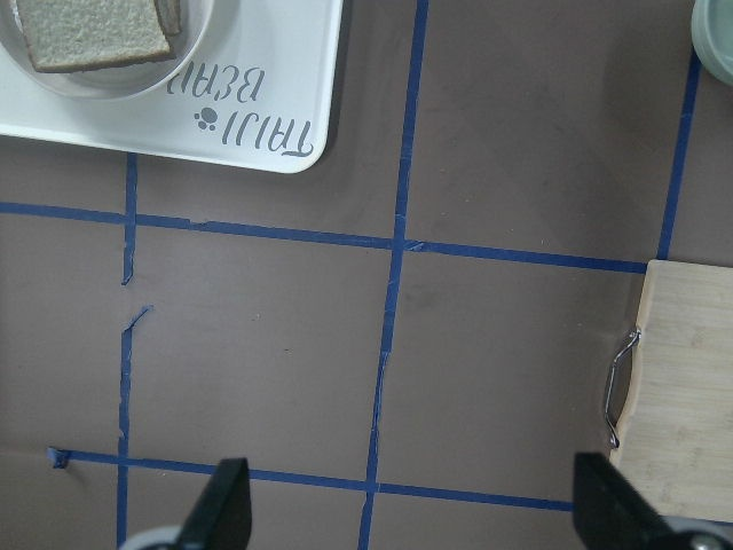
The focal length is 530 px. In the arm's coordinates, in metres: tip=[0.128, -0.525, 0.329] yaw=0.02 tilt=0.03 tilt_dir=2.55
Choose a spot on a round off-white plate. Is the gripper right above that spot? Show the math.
Round off-white plate: pixel (118, 83)
Going straight down, the gripper lands at: (392, 303)
Error right in the picture ≈ -0.236 m
Error up in the picture ≈ 0.203 m
Picture right, in the arm's axes = (cos(yaw), sin(yaw)) = (cos(0.02), sin(0.02)) = (1.000, 0.020)
Picture up, in the arm's axes = (-sin(yaw), cos(yaw)) = (-0.020, 1.000)
Move = error right · picture right + error up · picture up = -0.236 · (1.000, 0.020) + 0.203 · (-0.020, 1.000) = (-0.240, 0.198) m
Goal = tip + move = (0.128, -0.525) + (-0.240, 0.198) = (-0.112, -0.327) m
Length of the move = √((-0.240)² + 0.198²) = 0.311 m
Lined up (within 0.02 m)? 0.311 ≥ 0.02, so no
